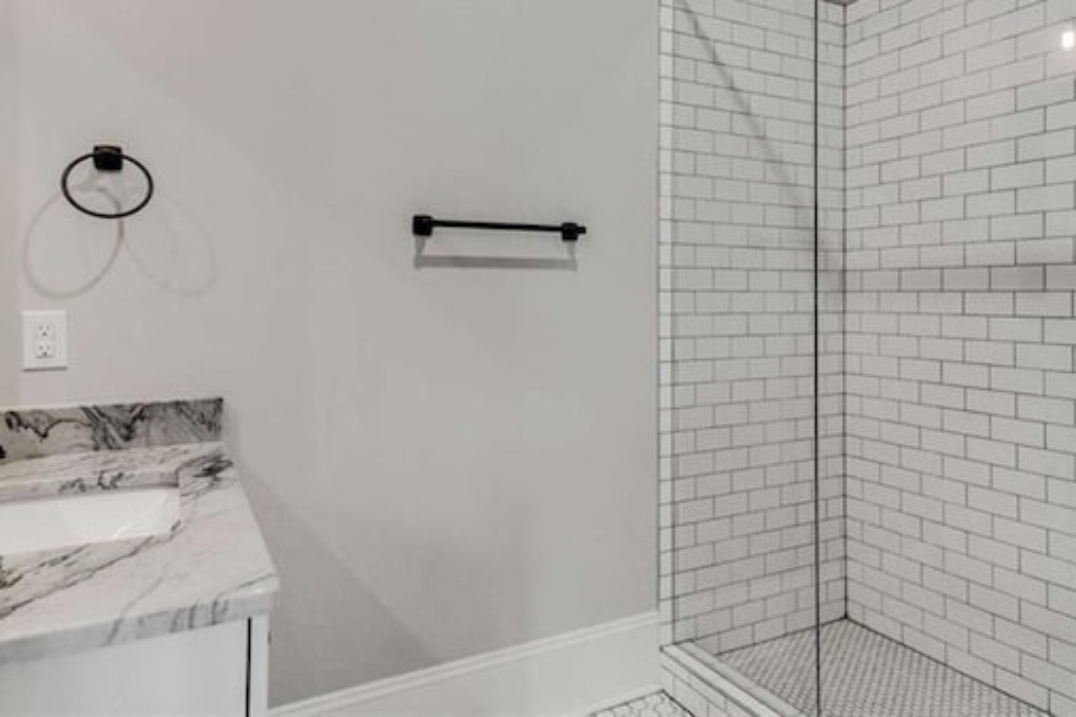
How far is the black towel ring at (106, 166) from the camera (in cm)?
162.7
